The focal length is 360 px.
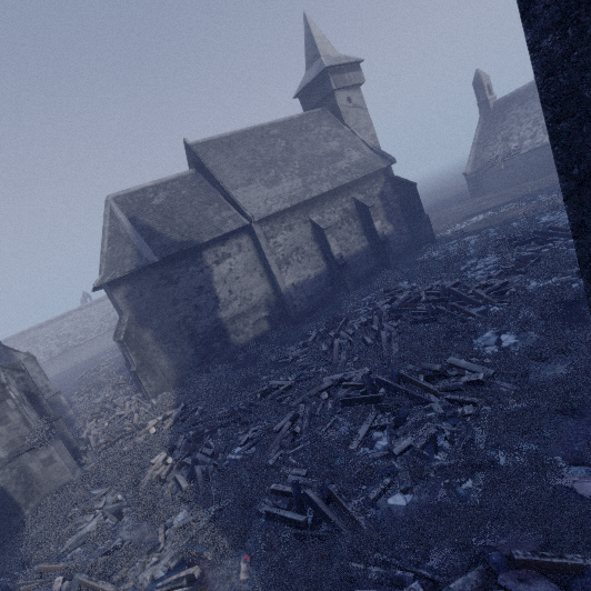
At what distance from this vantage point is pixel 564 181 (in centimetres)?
362

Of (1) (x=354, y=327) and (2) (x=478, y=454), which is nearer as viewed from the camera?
(2) (x=478, y=454)

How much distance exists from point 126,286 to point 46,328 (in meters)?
55.9

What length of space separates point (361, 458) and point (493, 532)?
308 centimetres

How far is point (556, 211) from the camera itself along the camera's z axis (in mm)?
22348

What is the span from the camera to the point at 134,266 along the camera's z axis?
18655 millimetres

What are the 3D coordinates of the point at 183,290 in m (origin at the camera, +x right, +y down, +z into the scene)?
(-6.27, -0.24, 19.69)

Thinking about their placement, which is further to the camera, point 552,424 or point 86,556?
point 86,556

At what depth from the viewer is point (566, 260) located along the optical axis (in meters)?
13.9

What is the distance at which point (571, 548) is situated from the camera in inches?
186

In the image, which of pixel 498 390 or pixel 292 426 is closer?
pixel 498 390

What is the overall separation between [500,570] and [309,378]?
30.6ft

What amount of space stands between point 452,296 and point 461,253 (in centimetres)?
685

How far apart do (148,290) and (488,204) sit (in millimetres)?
31945

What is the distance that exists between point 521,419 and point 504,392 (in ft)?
4.17

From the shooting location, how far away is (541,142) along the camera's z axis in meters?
36.9

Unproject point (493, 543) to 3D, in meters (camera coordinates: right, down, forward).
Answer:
(2.96, 3.72, 5.20)

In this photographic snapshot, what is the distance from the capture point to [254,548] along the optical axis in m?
6.63

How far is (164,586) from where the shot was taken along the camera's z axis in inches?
267

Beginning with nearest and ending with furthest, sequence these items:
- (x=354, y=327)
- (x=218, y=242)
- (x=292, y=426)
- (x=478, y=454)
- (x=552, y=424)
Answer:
(x=478, y=454) < (x=552, y=424) < (x=292, y=426) < (x=354, y=327) < (x=218, y=242)

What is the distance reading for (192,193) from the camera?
74.0 ft

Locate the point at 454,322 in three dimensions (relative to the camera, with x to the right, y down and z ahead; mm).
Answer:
(5632, 1005, 12828)

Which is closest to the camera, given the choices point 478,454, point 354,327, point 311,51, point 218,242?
point 478,454
